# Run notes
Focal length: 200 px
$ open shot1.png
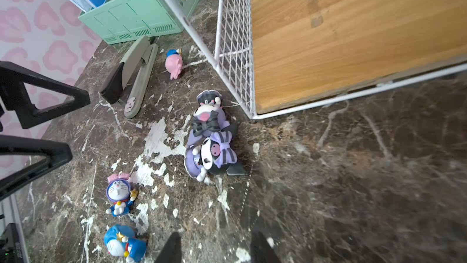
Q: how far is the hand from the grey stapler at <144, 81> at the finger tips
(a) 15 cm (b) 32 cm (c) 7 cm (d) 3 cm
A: b
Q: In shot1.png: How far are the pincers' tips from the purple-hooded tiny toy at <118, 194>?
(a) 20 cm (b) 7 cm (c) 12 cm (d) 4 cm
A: a
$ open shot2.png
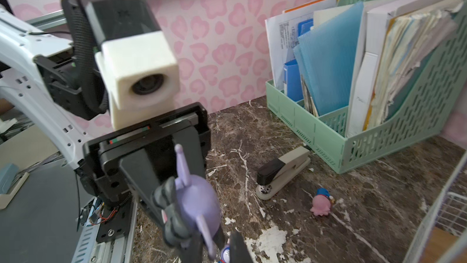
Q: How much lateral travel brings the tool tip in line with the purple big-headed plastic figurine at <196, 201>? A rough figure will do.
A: 1 cm left
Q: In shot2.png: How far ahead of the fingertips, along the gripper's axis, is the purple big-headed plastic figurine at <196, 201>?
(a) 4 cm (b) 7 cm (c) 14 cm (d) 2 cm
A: d
